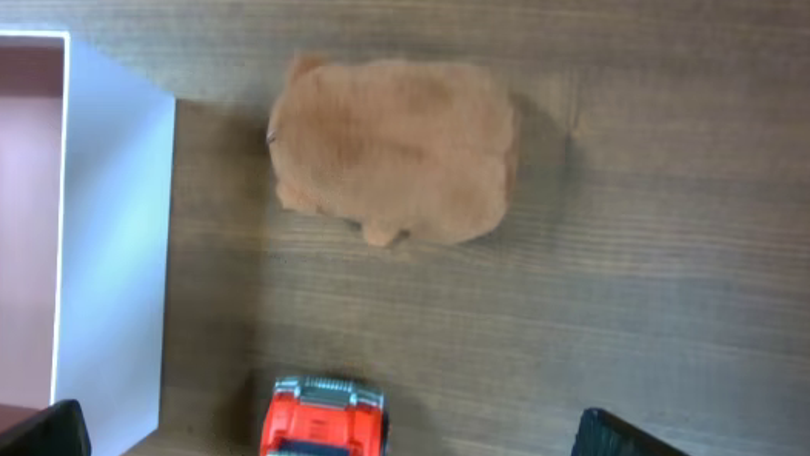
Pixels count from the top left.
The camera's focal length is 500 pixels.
the plush, width
Tell me briefly.

Side to side, the width of the plush is about 10.1cm.

What's the length of the vector from the plush at (393, 130) to the car at (324, 436)? Tell me briefly.

distance from the plush at (393, 130) to the car at (324, 436) is roughly 13.7cm

